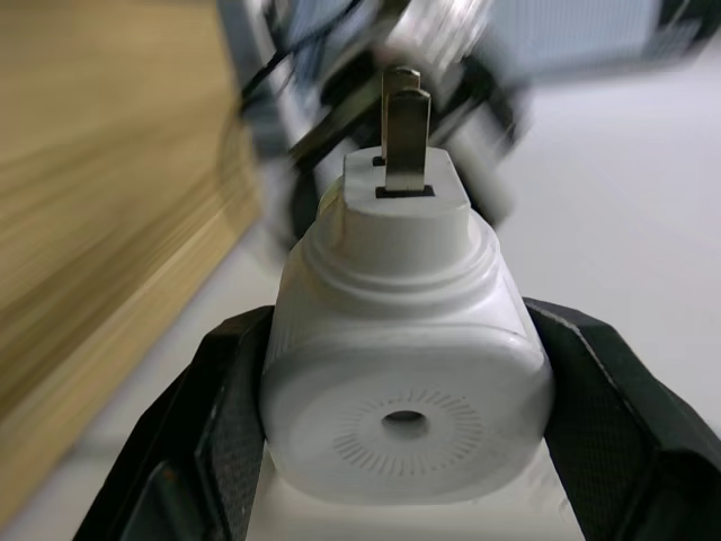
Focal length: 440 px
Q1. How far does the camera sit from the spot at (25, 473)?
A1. around 29.8 cm

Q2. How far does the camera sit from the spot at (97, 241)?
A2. around 37.2 cm

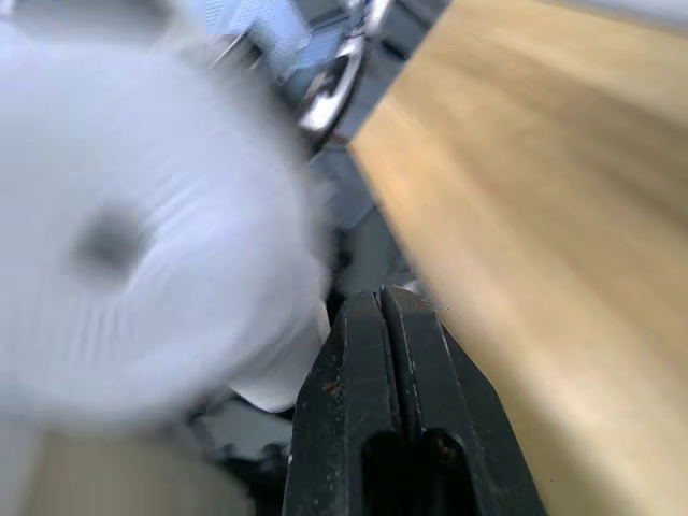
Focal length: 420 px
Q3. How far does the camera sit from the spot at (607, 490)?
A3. around 24.7 cm

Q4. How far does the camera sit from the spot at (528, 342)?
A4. around 32.1 cm

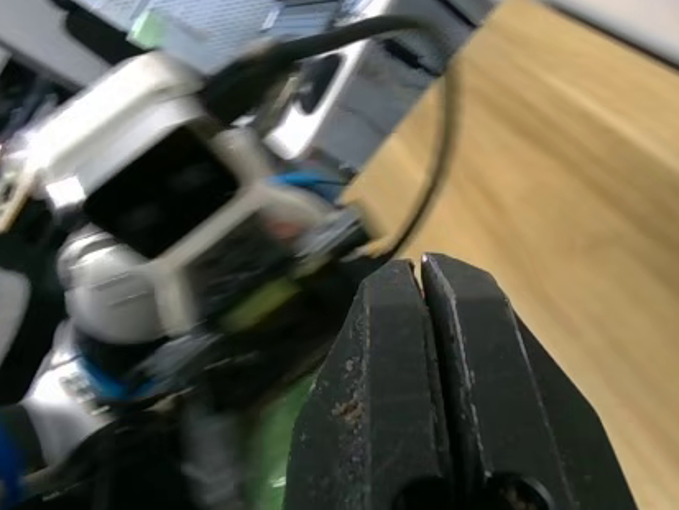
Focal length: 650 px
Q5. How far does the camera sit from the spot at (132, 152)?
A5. around 17.2 cm

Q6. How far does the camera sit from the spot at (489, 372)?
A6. around 6.9 cm

